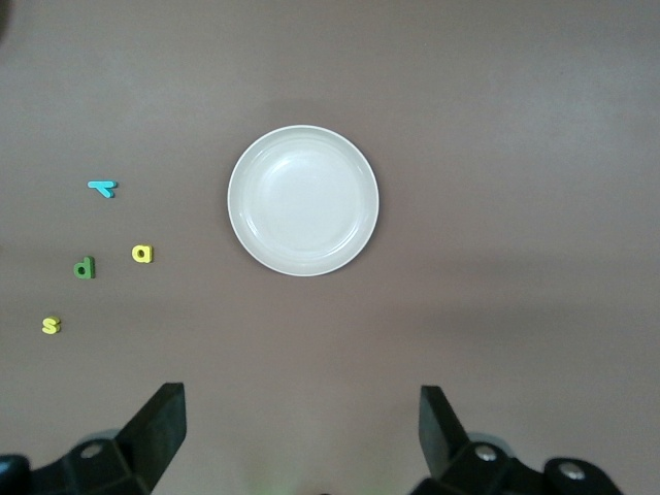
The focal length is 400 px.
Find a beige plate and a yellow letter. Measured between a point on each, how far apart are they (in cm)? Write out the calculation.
Beige plate: at (303, 199), depth: about 54.3 cm
Yellow letter: at (142, 255), depth: about 56.7 cm
Difference in the image plane: about 24.4 cm
Depth difference = 56.7 - 54.3 = 2.4 cm
Distance = sqrt(difference in the image plane^2 + depth difference^2) = sqrt(24.4^2 + 2.4^2) = 24.5 cm
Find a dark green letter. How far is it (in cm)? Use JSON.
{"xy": [86, 267], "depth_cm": 56.3}
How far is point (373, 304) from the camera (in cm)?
57.8
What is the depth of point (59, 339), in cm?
59.6
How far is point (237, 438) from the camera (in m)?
0.629
